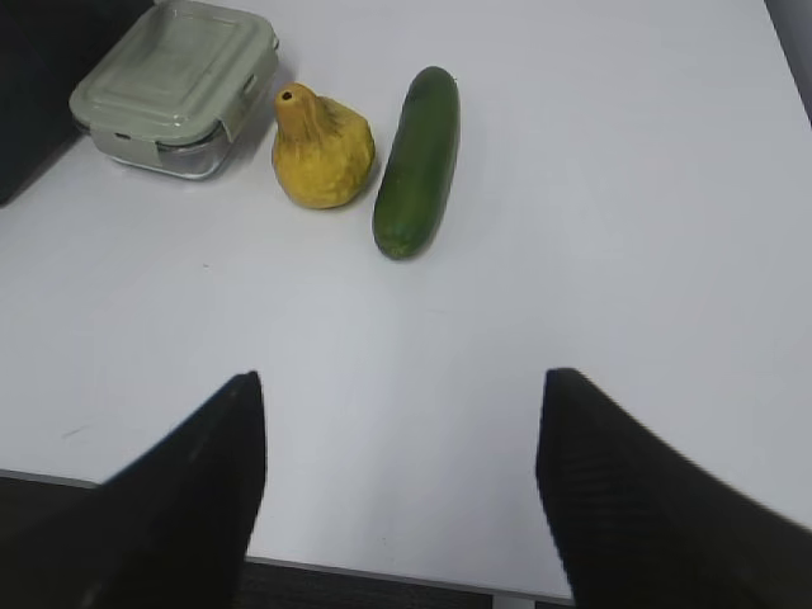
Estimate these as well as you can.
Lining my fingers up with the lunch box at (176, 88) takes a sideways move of 14 cm to the left.
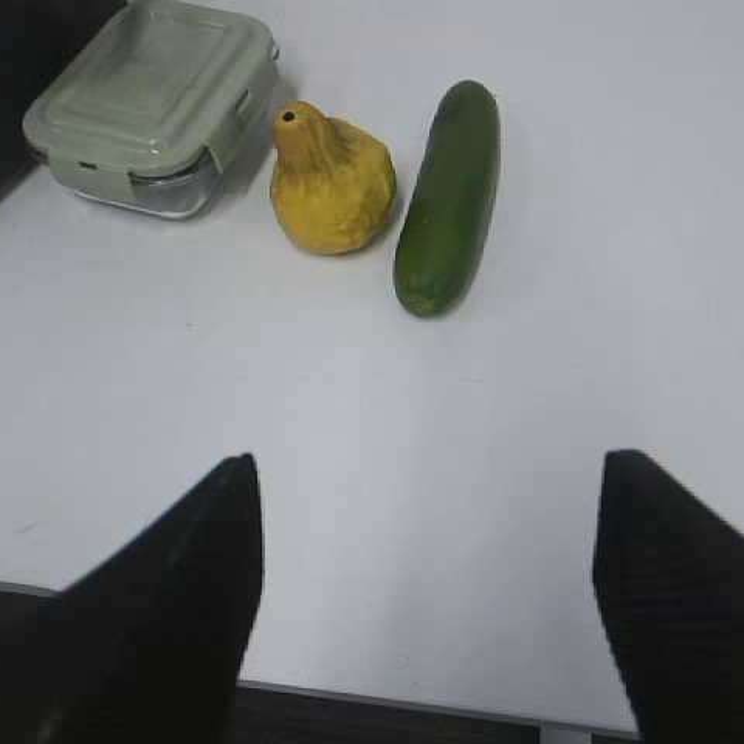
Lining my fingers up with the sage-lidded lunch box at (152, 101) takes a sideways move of 14 cm to the left.
